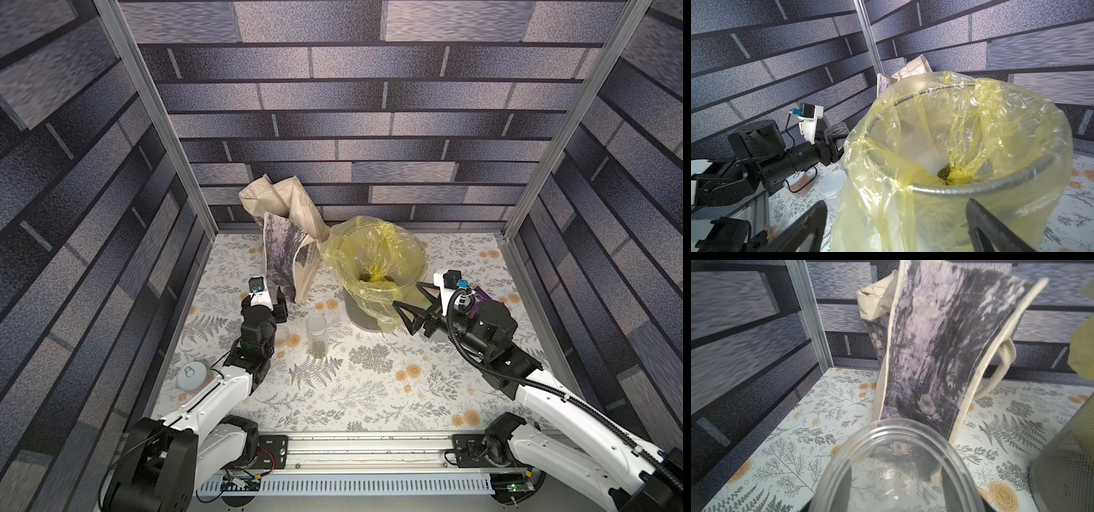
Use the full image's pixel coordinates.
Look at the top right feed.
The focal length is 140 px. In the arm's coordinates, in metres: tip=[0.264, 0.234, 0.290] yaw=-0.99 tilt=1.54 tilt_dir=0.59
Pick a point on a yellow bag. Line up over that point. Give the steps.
Yellow bag: pixel (1007, 122)
Where the gripper would land: (910, 245)
Error right in the picture ≈ 0.160 m
Error up in the picture ≈ 0.131 m
Picture right, in the arm's axes = (cos(yaw), sin(yaw)) = (cos(-0.99), sin(-0.99)) = (0.549, -0.836)
Picture up, in the arm's axes = (-sin(yaw), cos(yaw)) = (0.836, 0.549)
Move = error right × picture right + error up × picture up = 0.160 × (0.549, -0.836) + 0.131 × (0.836, 0.549) = (0.197, -0.062) m
Target = tip + move = (0.264, 0.234) + (0.197, -0.062) = (0.461, 0.172) m
Distance to move = √(0.197² + (-0.062)²) = 0.207 m
Lined up before the move (within 0.02 m)? 0.207 ≥ 0.02, so no
